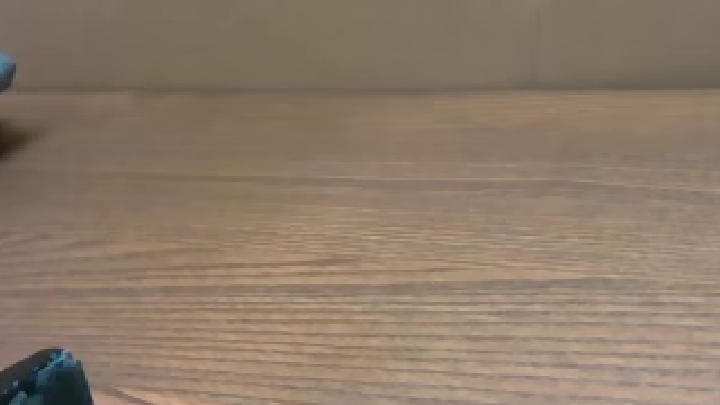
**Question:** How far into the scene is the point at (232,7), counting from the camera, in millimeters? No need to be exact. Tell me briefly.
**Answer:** Estimated at 680 millimetres.

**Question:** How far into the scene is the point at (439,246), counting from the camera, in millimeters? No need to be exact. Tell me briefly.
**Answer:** Estimated at 449 millimetres.

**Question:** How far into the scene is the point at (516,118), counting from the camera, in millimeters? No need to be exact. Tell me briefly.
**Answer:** Estimated at 581 millimetres.

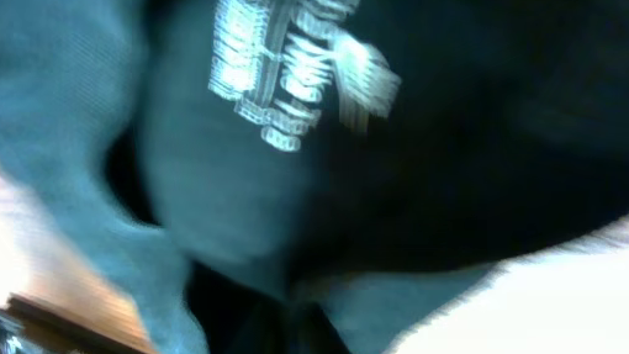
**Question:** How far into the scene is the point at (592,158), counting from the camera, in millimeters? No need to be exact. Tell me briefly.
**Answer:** Estimated at 98 millimetres.

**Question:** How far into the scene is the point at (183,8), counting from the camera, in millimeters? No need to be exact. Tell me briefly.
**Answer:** Estimated at 119 millimetres.

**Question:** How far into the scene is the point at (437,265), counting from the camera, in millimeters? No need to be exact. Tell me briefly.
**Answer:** Estimated at 127 millimetres.

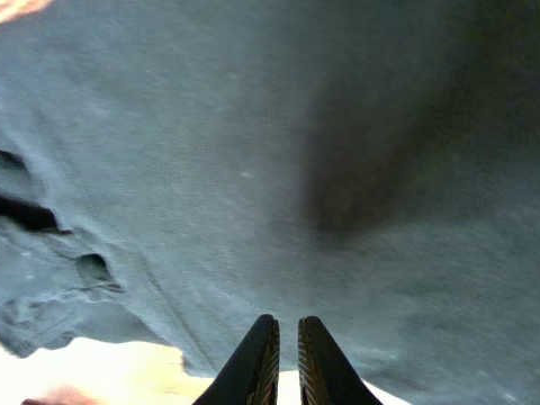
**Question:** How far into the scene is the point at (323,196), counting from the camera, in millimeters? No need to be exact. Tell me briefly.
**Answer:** Estimated at 123 millimetres.

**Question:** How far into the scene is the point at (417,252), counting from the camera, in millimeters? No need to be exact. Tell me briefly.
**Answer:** Estimated at 119 millimetres.

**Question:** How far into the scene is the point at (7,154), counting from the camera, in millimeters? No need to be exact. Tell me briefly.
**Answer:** Estimated at 177 millimetres.

